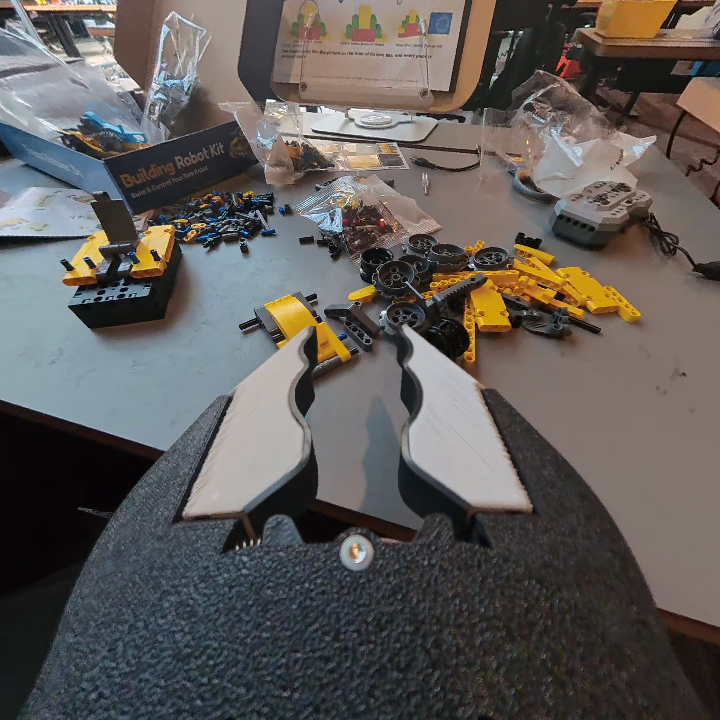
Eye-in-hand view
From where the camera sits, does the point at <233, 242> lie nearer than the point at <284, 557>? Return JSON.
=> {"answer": false}
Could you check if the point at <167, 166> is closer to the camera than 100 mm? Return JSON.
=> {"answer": false}
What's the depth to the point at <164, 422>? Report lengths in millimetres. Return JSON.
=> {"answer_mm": 191}
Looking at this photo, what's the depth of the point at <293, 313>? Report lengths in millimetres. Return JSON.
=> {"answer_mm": 225}
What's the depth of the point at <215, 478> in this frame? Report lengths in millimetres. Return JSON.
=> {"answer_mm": 68}
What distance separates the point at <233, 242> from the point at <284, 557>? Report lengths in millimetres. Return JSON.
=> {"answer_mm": 344}
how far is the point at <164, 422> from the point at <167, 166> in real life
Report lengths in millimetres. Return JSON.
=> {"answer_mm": 342}
